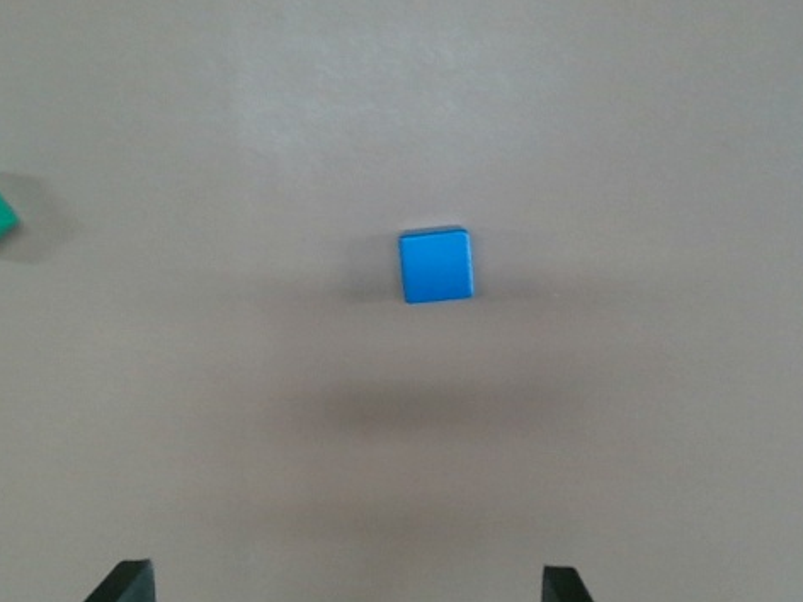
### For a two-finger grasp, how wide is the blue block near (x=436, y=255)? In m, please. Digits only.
0.050

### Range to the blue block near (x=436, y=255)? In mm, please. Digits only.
473

